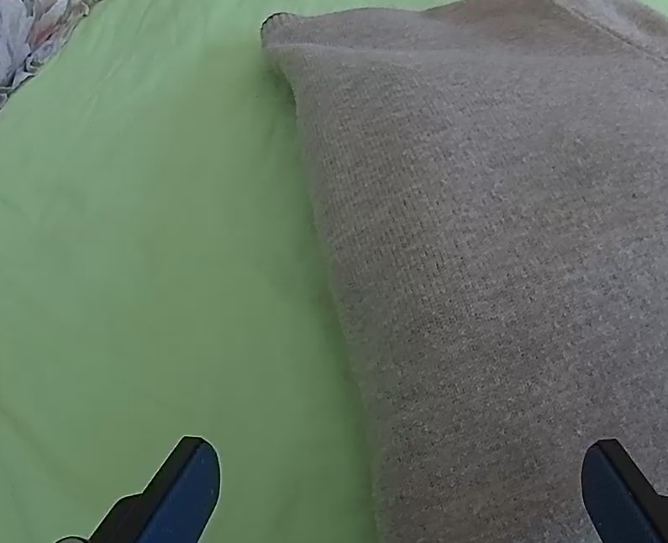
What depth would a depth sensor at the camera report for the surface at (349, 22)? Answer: 34 cm
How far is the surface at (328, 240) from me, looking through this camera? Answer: 22 cm
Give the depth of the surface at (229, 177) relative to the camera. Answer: 31 cm
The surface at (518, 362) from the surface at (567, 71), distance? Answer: 16 cm
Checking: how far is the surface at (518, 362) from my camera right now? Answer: 16 cm
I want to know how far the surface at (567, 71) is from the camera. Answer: 23 cm
